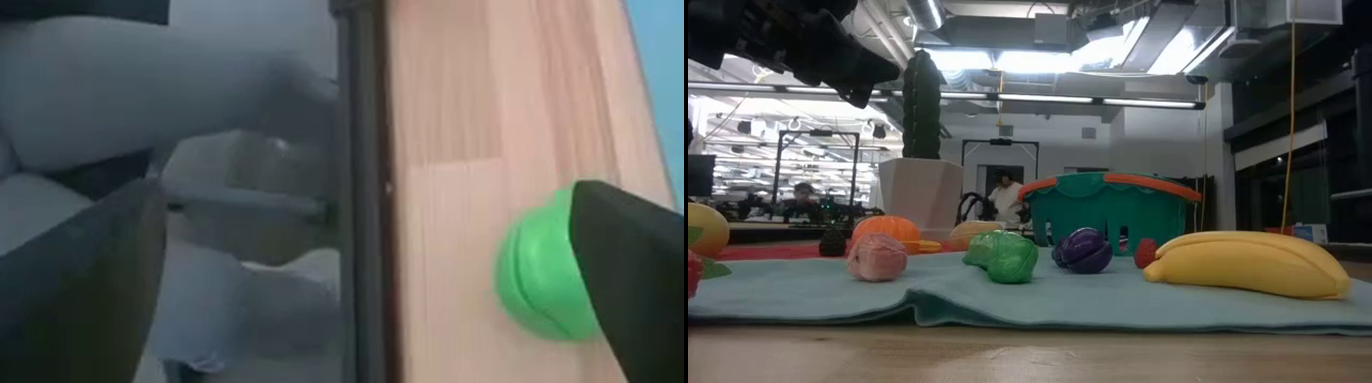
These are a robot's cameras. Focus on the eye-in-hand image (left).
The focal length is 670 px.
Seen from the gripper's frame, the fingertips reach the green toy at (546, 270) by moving 6.8 cm right, 8.3 cm down and 10.2 cm forward.
